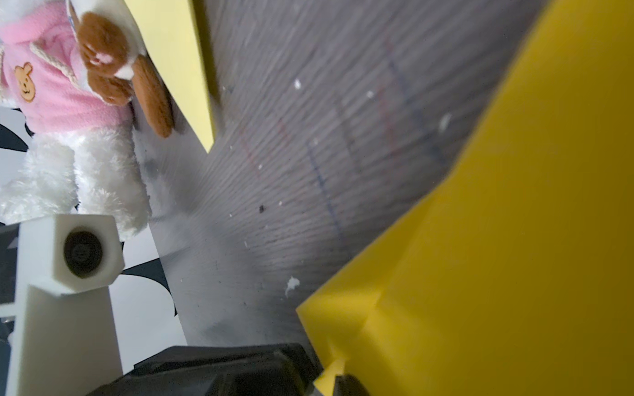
Determine whether the point at (25, 327) is positioned farther from the camera than the point at (339, 187).
Answer: yes
The point at (243, 357) and the point at (345, 39): which is further from the camera?
Answer: point at (243, 357)
Hey, which is nearer the camera, the point at (307, 110) or the point at (44, 119)?
Answer: point at (307, 110)
depth of the point at (328, 258)
In cm, please. No need to be exact. Digits only.
Answer: 9
